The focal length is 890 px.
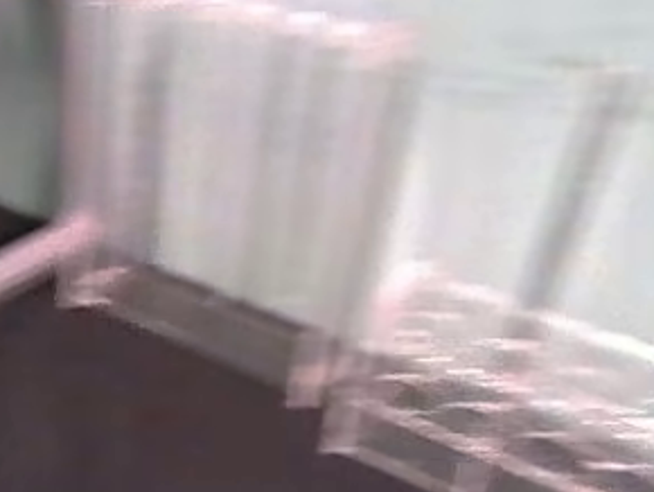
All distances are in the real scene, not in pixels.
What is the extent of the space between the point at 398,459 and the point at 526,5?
0.212 metres

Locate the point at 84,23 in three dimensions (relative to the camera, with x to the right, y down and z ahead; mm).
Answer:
(-120, -110, 435)

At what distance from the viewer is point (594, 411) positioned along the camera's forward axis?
0.447 m

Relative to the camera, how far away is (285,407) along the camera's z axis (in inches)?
17.45

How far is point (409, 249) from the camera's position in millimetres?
479

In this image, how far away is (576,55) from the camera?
410mm

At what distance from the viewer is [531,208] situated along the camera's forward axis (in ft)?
1.450

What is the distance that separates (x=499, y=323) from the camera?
459 millimetres

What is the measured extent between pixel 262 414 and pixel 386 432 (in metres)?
0.061

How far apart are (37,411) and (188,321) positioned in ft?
0.374

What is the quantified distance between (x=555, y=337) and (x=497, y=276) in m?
0.041

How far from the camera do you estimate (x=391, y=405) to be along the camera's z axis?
0.446 meters

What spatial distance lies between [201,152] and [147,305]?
93 mm

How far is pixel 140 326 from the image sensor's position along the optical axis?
48.6 cm

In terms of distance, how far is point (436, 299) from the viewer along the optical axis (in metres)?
0.472

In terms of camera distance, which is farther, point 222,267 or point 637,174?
point 222,267

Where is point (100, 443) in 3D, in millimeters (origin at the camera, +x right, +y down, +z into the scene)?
(-104, 91, 396)

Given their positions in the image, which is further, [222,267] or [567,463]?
[222,267]

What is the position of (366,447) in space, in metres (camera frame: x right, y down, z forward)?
(0.018, 0.096, 0.422)

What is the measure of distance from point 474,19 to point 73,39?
8.37 inches
